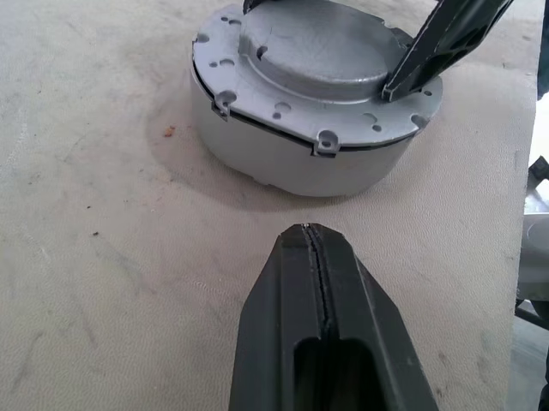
Q1. Compute the depth of the motor housing seen at (283, 157) in camera coordinates. Answer in cm. Roughly is fine.
A1. about 11 centimeters

Q2. Is the spot at (39, 109) more than 8 centimeters from where the picture was taken? (Y/N)
A2. Y

Q3. The spot at (232, 229) closer than the spot at (93, 74)? (Y/N)
A3. Y

Q4. From this vantage point, how far off is the spot at (92, 282) (cm)? Roughly is fine.
A4. about 10 centimeters

Q5. what's the real distance the motor housing seen at (283, 157) to the spot at (39, 109)
Answer in cm. Roughly is fine.
A5. about 11 centimeters

Q6. Distance of the spot at (242, 104) from the lens (cm)? Roughly is fine.
A6. about 11 centimeters

Q7. In the actual world, the spot at (93, 74) is how far from the spot at (242, 104) (cm)? Roughly is fine.
A7. about 10 centimeters

